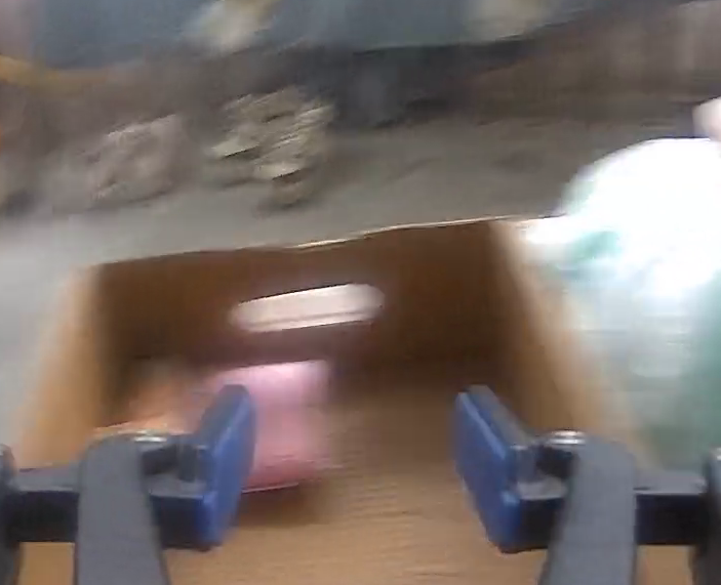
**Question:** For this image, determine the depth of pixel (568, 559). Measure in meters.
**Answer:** Approx. 0.073 m.

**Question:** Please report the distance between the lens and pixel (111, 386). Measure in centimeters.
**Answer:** Approx. 44.3 cm.

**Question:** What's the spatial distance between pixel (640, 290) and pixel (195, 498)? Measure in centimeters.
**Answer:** Approx. 31.8 cm.

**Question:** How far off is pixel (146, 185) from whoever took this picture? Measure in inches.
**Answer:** Approx. 57.8 in.

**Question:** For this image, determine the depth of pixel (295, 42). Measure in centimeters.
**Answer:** Approx. 152.7 cm.

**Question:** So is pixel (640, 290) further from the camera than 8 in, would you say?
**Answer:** Yep.

